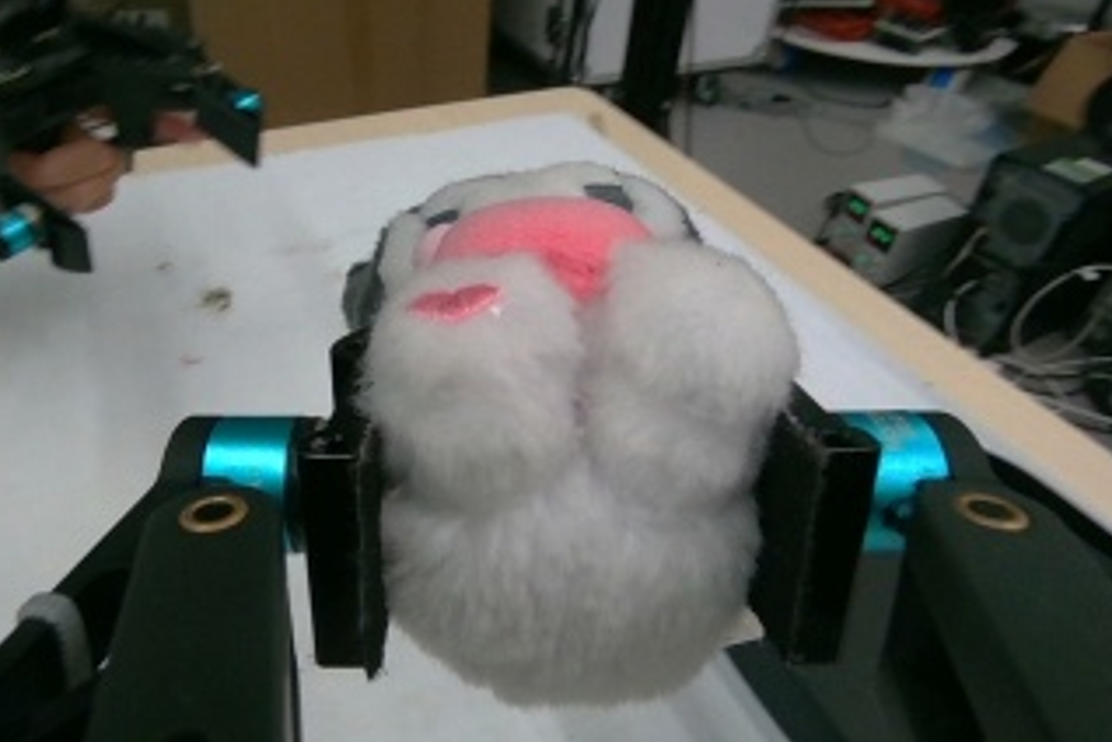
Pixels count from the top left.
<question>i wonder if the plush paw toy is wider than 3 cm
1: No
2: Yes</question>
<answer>2: Yes</answer>
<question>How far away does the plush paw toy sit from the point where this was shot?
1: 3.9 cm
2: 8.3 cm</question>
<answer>2: 8.3 cm</answer>
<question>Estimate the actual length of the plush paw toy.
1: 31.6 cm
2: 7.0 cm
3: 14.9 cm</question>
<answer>2: 7.0 cm</answer>
